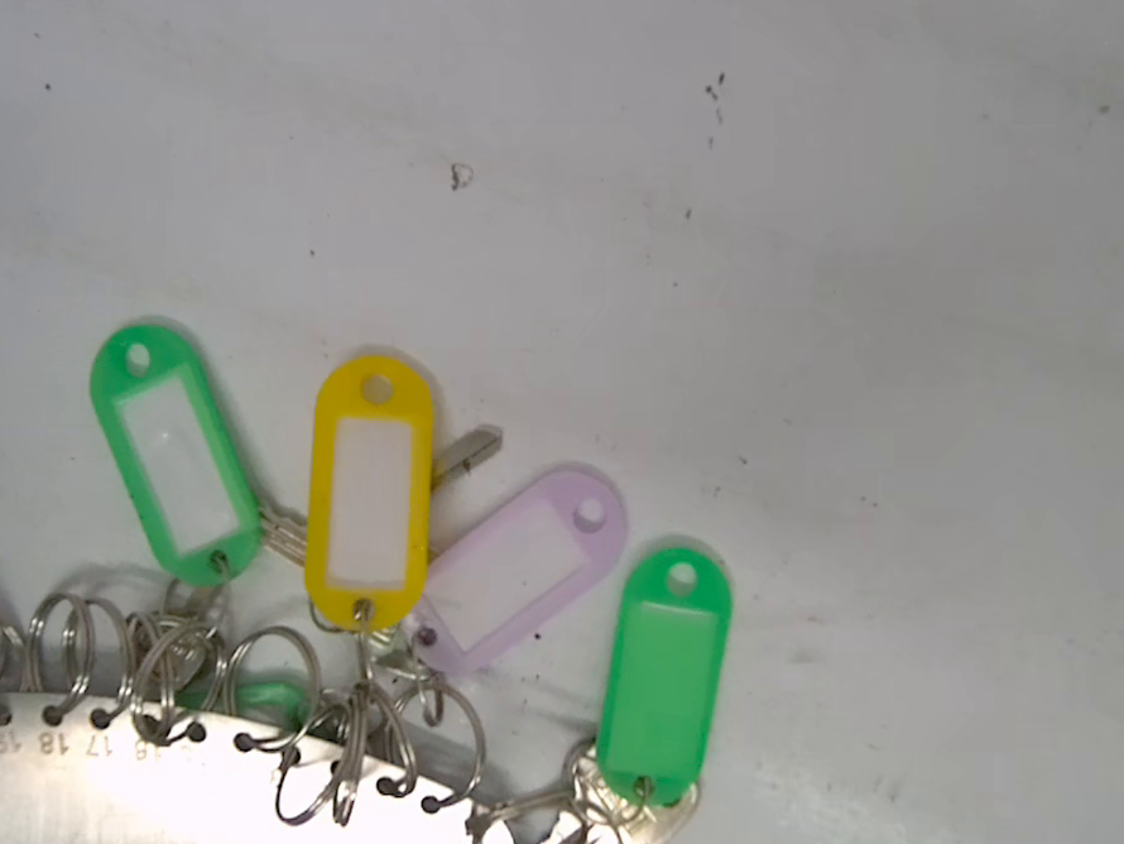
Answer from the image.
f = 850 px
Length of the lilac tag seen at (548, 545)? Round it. 5 cm
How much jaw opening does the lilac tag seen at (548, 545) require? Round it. 2 cm
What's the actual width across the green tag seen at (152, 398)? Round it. 2 cm
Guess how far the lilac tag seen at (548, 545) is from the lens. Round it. 17 cm
